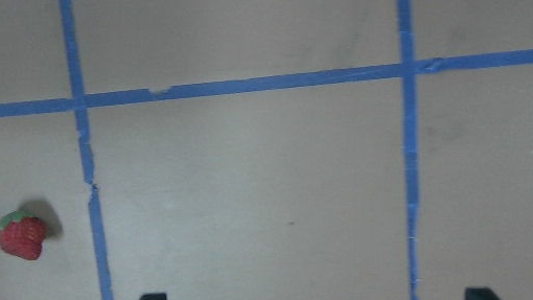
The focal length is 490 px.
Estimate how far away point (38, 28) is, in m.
0.363
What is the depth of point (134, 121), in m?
0.372
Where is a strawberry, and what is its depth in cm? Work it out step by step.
Location: (22, 232)
Edges: (14, 254), (28, 212)
Span in pixels = √((28 - 14)² + (254 - 212)²) = 44 px
Physical span ≈ 3.4 cm
Distance = focal length × physical span / span in pixels = 490 × 3.4 / 44 = 37.9 cm
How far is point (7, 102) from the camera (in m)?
0.372
